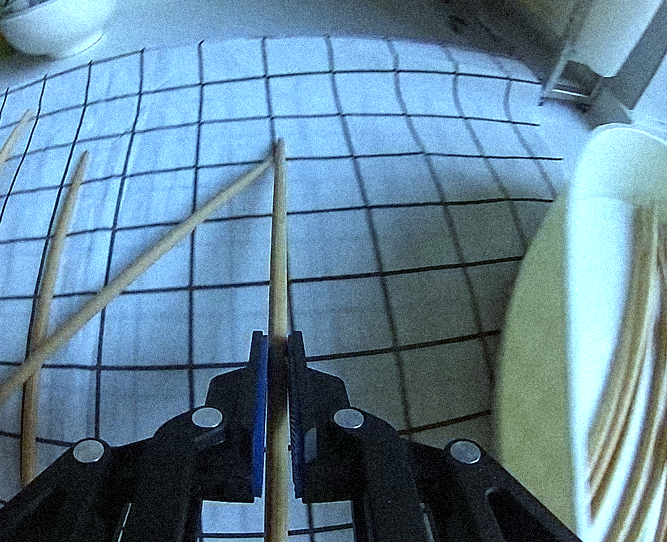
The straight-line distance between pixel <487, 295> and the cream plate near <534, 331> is 0.069 meters.
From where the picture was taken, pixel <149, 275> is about 0.172 meters away.
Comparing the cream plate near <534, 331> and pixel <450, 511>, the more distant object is the cream plate near <534, 331>.
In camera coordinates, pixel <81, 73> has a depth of 0.216 meters.
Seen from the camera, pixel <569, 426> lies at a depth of 0.084 meters.
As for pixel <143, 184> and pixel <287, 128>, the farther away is pixel <287, 128>.
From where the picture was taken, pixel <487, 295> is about 0.189 meters away.
